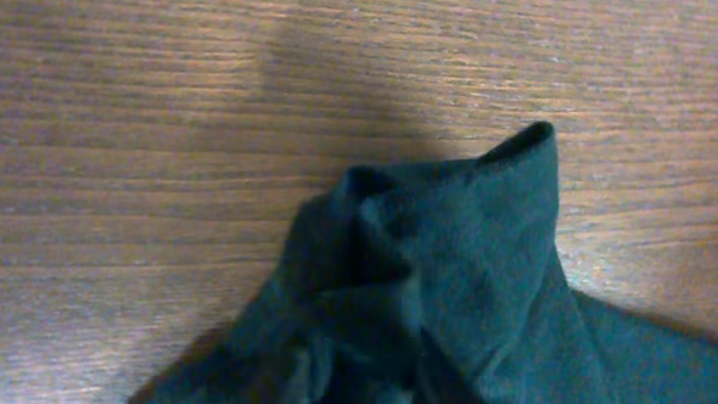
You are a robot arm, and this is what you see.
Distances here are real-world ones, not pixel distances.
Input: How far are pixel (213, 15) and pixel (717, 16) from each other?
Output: 0.187 metres.
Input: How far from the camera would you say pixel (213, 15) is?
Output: 0.112 metres.
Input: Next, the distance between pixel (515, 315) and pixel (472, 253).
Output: 0.026 metres.
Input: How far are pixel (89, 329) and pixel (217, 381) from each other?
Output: 0.036 metres.
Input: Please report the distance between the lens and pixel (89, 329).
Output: 0.105 metres.
